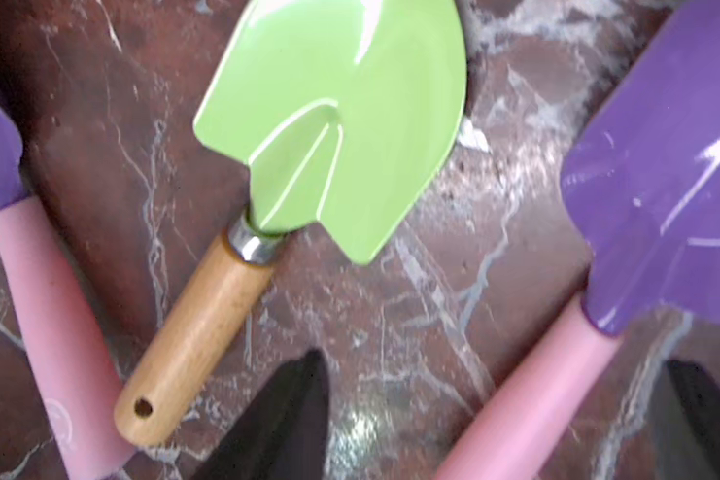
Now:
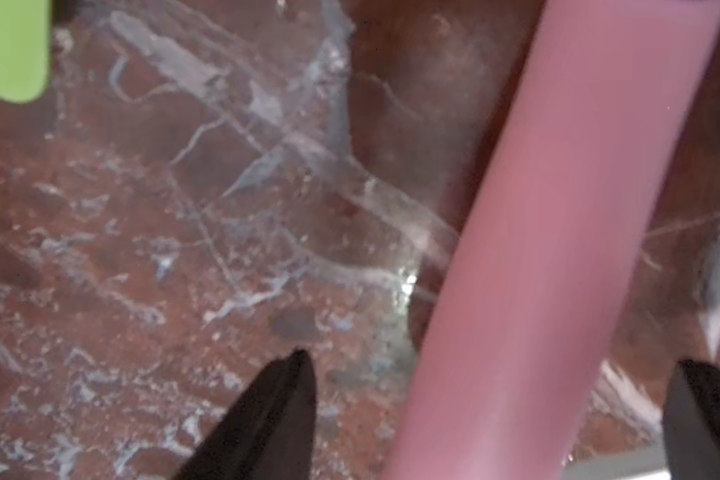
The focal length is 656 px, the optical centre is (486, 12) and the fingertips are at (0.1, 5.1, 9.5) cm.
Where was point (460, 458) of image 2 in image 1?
out of view
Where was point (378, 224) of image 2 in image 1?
[461, 367]
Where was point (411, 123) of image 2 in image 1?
[494, 330]
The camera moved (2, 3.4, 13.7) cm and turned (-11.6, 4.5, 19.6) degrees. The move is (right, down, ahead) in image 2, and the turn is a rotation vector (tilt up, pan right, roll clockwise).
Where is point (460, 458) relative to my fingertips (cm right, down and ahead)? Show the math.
In image 1: out of view, so can't triangulate
Depth ≈ 8.5 cm
Right of the camera ≈ -0.3 cm
Down from the camera ≈ 5.4 cm
From the fingertips = (right, down, depth) - fingertips = (-0.3, 5.4, 8.5) - (0.1, 5.1, 9.5) = (-0.4, 0.3, -1.0) cm
Between the fingers? yes
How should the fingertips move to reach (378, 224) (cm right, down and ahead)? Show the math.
In image 1: (461, 367)
Lens distortion: small, but non-square pixels can throw off triangulation
Depth ≈ 10.2 cm
Right of the camera ≈ -1.7 cm
Down from the camera ≈ 3.1 cm
From the fingertips = (right, down, depth) - fingertips = (-1.7, 3.1, 10.2) - (0.1, 5.1, 9.5) = (-1.8, -2.0, 0.7) cm
Between the fingers? maybe
